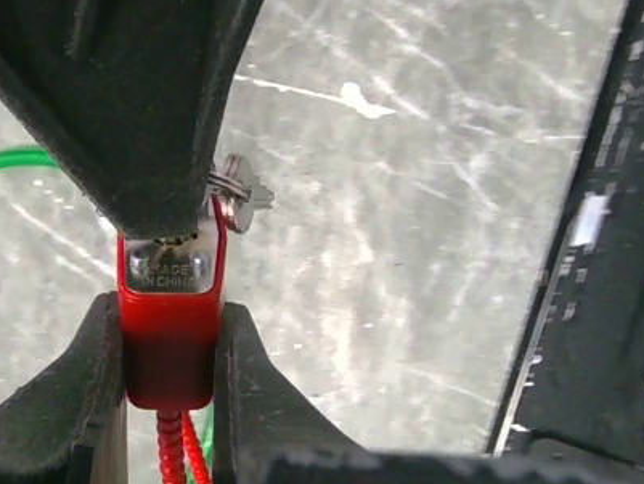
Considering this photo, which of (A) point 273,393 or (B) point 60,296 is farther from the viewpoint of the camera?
(B) point 60,296

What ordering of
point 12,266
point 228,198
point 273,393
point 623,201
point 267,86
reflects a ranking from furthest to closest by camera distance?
point 12,266 → point 267,86 → point 623,201 → point 228,198 → point 273,393

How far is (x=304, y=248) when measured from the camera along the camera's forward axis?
427 mm

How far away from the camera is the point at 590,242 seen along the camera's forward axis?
0.400m

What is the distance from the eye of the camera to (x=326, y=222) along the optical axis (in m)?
0.424

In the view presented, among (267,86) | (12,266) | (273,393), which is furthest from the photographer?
(12,266)

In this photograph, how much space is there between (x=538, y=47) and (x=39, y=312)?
1.163 ft

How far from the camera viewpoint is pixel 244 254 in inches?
17.04

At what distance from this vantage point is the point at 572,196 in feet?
1.319

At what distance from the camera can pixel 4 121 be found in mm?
460

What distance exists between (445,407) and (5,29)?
0.373m

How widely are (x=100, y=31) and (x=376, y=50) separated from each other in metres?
0.346

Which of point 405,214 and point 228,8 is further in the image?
point 405,214

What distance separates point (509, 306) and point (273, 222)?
0.470 ft

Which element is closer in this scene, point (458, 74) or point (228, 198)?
point (228, 198)

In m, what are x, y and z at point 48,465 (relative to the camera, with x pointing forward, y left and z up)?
(0.060, 0.025, -0.020)

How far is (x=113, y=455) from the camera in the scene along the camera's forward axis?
8.3cm

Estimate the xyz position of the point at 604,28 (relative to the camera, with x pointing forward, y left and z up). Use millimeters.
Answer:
(397, -150, 115)

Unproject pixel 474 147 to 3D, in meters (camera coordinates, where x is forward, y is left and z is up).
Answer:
(0.409, -0.084, 0.054)

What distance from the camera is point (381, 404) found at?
0.421 m

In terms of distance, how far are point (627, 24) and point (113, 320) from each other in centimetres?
36.3

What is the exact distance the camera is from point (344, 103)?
1.380 ft
